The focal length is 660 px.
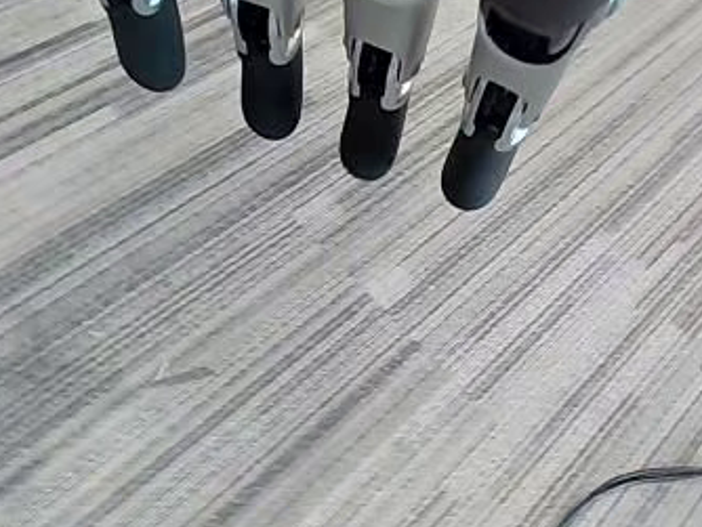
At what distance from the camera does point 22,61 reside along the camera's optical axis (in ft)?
2.38

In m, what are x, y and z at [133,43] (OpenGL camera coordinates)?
(-0.047, 0.048, -0.159)

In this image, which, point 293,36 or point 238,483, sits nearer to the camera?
point 293,36

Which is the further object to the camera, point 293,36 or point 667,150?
point 667,150

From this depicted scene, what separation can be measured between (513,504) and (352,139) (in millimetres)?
503

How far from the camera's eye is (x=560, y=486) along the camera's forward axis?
584mm

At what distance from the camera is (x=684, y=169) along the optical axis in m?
0.80

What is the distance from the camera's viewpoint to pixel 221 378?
608 millimetres

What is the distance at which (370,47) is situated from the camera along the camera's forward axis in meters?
0.14

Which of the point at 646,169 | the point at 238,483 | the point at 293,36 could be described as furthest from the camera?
the point at 646,169

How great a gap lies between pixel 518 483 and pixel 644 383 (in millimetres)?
176

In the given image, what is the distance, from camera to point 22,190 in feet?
2.19

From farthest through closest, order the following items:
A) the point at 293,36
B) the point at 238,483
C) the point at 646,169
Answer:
the point at 646,169, the point at 238,483, the point at 293,36

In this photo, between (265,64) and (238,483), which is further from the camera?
(238,483)

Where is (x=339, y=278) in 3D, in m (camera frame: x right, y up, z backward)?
(-0.011, -0.016, -0.672)

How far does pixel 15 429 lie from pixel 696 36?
94.4 cm

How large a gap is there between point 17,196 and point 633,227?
634 mm

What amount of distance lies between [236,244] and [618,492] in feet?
1.45

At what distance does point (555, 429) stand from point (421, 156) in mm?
338

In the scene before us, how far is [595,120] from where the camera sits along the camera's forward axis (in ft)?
2.67

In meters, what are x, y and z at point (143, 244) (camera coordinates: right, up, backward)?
(-0.194, 0.015, -0.658)

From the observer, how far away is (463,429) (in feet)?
2.00

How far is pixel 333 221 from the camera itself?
2.305 ft
